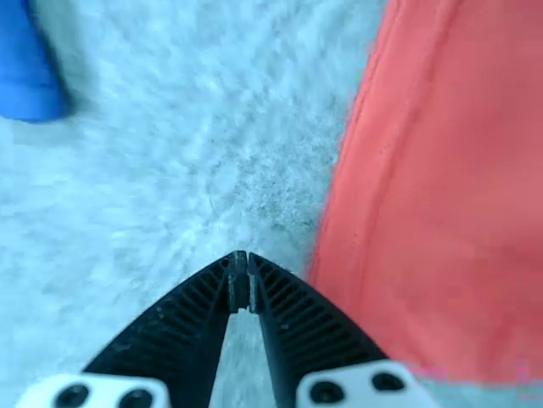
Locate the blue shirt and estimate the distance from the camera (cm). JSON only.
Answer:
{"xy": [30, 68], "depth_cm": 11.0}

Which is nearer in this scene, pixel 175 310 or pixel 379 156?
pixel 175 310

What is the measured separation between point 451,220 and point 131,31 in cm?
12.7

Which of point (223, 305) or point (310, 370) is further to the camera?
point (223, 305)

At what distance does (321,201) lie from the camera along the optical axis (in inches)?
5.48

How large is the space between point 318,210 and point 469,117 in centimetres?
5.9

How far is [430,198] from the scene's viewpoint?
0.457 feet

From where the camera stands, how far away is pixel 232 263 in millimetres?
118

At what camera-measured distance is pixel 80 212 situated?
0.140 metres

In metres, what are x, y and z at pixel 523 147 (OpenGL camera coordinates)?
(0.091, 0.018, -0.133)

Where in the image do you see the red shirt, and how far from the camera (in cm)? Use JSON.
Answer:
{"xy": [442, 188], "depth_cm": 13.8}

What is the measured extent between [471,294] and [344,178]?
0.221ft

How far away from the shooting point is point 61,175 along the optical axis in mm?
136

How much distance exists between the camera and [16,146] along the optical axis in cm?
13.3

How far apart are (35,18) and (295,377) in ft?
0.422

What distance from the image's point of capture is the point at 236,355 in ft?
0.517

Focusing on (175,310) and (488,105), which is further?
(488,105)

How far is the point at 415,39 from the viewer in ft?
0.404

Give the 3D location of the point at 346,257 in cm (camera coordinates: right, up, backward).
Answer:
(3.2, -2.2, -14.4)
